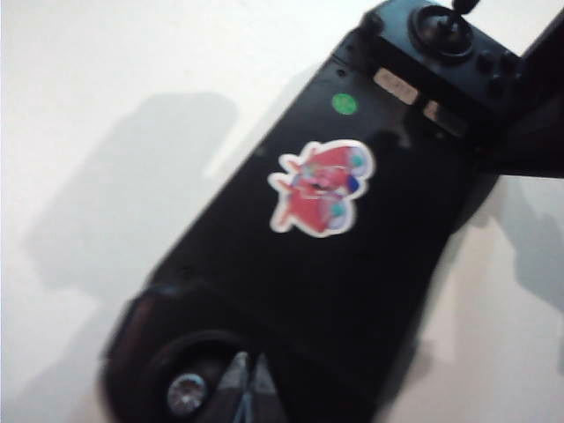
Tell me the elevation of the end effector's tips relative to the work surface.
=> about 5.7cm
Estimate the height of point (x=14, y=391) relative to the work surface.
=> about 0.0cm
